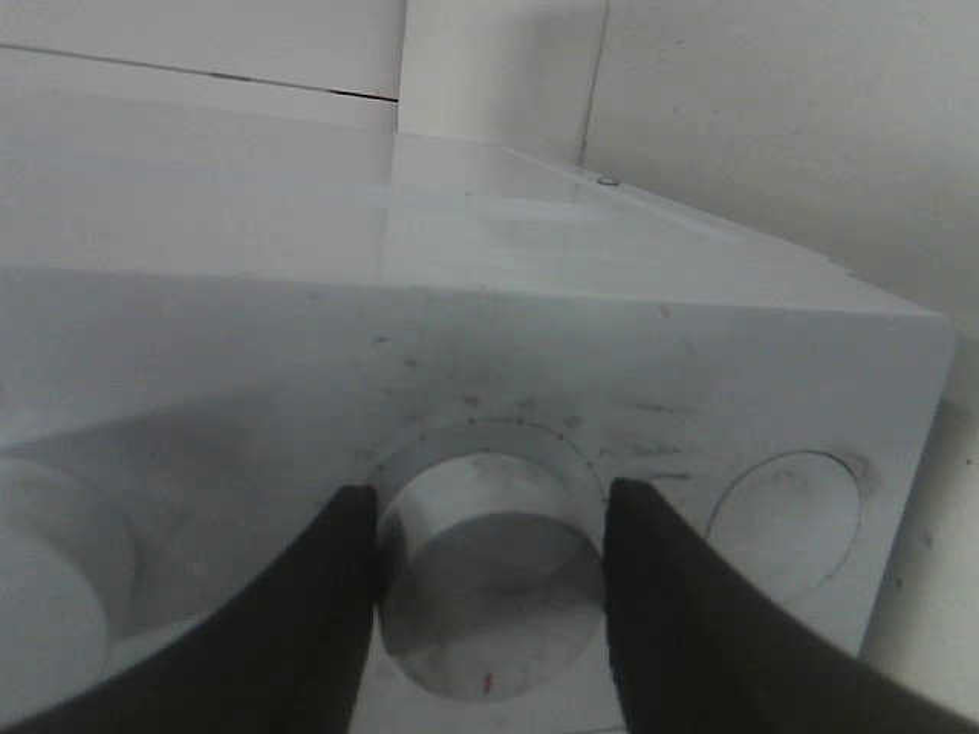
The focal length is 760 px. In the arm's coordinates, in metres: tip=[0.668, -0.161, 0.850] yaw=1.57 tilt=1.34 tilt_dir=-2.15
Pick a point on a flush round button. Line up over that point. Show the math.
Flush round button: pixel (783, 526)
Going straight down, the gripper lands at: (489, 536)
Error right in the image ≈ -0.015 m (measured in the arm's xy plane; from this camera angle, the point appears right of the landing spot)
Error up in the image ≈ 0.000 m
Image right, in the arm's axes = (cos(yaw), sin(yaw)) = (cos(1.57), sin(1.57)) = (0.001, 1.000)
Image up, in the arm's axes = (-sin(yaw), cos(yaw)) = (-1.000, 0.001)
Move = error right × image right + error up × image up = -0.015 × (0.001, 1.000) + 0.000 × (-1.000, 0.001) = (0.000, -0.015) m
New position = tip + move = (0.668, -0.161) + (0.000, -0.015) = (0.668, -0.176) m
Distance to move = √(0.000² + (-0.015)²) = 0.015 m
Lined up already (within 0.02 m)? 0.015 < 0.02, so yes
